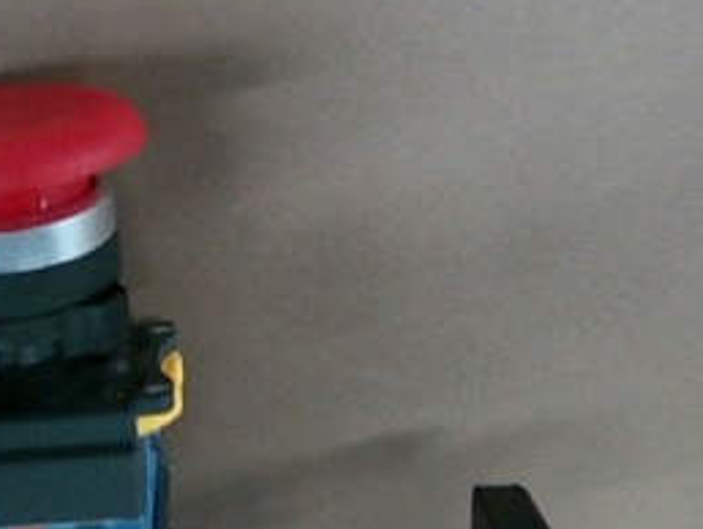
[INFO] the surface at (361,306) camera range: 0.170 m
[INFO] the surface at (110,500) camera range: 0.143 m
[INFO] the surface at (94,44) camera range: 0.151 m
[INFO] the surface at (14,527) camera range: 0.142 m
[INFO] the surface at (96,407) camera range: 0.142 m
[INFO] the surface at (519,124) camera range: 0.164 m
